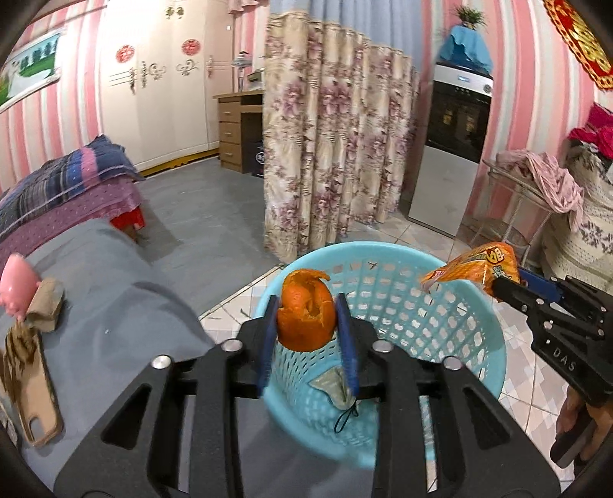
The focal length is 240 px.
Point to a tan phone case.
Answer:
[36,398]

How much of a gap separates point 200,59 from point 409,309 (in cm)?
294.0

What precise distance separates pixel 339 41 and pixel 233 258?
3.268 feet

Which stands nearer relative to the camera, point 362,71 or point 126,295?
point 126,295

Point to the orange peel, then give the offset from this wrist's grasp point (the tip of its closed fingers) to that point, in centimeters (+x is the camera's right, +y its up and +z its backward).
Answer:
(304,320), offset (-0.1, -0.1, 2.3)

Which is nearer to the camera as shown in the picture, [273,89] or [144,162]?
[273,89]

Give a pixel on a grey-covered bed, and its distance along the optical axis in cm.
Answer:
[107, 307], 18.0 cm

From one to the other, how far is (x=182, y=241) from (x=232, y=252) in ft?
1.05

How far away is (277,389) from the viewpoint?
144 mm

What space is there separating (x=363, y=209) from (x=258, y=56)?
6.991ft

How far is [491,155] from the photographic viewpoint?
1.10 meters

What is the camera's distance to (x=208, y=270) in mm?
980

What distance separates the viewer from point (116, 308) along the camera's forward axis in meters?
0.18

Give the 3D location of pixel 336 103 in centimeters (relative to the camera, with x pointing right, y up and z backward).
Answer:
(10.1, 47.2, -69.3)

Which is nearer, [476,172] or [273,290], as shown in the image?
[273,290]

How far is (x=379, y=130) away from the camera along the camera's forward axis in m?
0.94

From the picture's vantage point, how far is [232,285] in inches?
36.14

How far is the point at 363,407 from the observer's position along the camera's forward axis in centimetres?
30.9

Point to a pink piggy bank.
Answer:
(17, 285)

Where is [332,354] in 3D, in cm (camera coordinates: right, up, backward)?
(4.6, -19.1, -37.5)

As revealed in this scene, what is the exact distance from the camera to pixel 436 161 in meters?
1.15

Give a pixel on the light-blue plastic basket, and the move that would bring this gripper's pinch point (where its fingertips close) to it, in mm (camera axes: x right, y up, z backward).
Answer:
(479, 345), offset (189, -76, -59)
